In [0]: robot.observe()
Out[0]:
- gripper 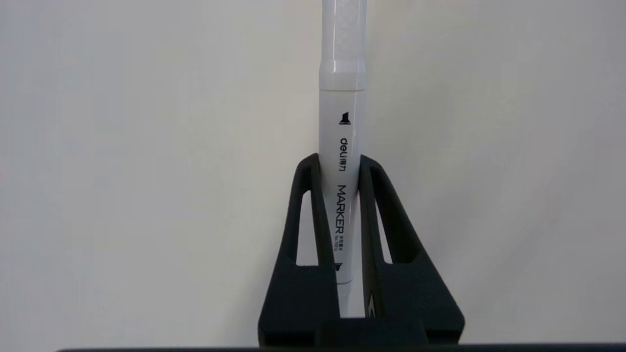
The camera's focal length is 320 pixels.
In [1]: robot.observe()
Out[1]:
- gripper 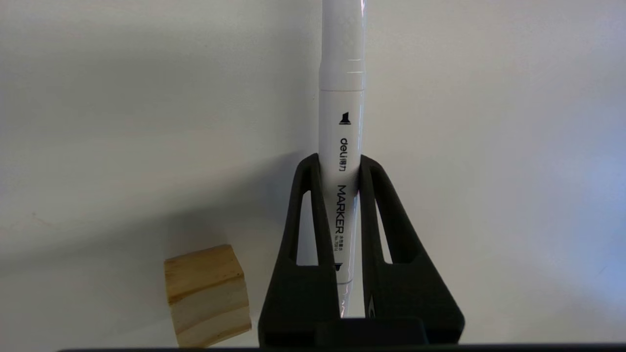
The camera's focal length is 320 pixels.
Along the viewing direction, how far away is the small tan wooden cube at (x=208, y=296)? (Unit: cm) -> 10.6 centimetres
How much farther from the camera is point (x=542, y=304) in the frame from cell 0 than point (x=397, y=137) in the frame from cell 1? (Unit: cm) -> 5.0 centimetres
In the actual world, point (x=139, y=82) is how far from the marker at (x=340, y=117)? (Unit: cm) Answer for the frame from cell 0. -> 15.8 centimetres
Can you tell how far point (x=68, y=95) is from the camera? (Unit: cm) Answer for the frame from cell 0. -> 21.1 centimetres
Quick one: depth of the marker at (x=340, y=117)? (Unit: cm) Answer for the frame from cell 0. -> 11.8 centimetres
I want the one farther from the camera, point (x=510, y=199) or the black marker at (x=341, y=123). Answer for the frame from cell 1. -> point (x=510, y=199)
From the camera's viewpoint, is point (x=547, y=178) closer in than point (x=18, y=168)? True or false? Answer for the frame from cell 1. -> false
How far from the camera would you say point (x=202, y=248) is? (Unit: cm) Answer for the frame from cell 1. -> 12.5 centimetres
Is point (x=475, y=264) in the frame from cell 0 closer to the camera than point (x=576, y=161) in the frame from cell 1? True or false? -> true
